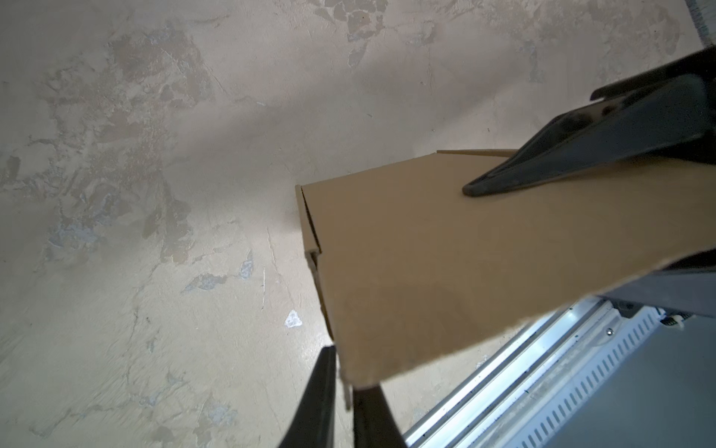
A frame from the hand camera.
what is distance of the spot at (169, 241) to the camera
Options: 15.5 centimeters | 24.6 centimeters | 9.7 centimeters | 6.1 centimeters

24.6 centimeters

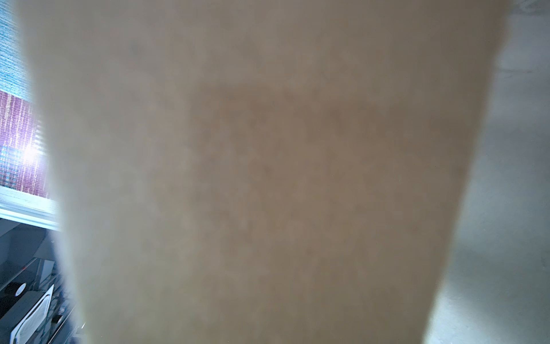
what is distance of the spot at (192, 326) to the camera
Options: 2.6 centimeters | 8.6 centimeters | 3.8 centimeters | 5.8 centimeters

5.8 centimeters

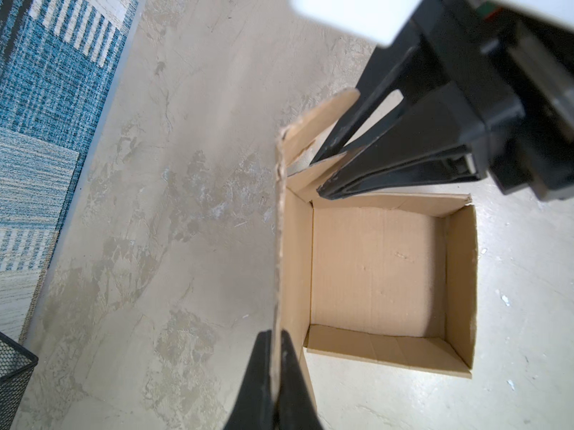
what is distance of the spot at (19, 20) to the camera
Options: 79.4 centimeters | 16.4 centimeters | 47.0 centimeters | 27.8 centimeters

27.8 centimeters

